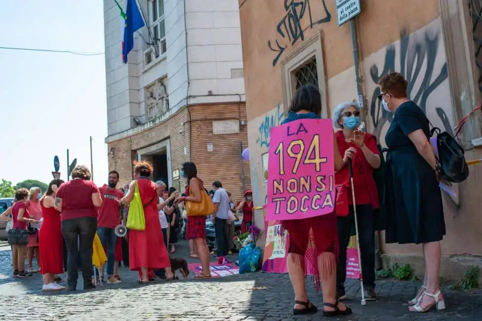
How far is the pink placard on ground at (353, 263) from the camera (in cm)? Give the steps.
Edges: (353, 248), (352, 278)
True span ≈ 34.5 cm
Span in pixels = √((353 - 352)² + (278 - 248)²) = 30 px
Focal length ≈ 600 px
Depth = focal length × true span / span in pixels = 600 × 34.5 / 30 = 690.0 cm
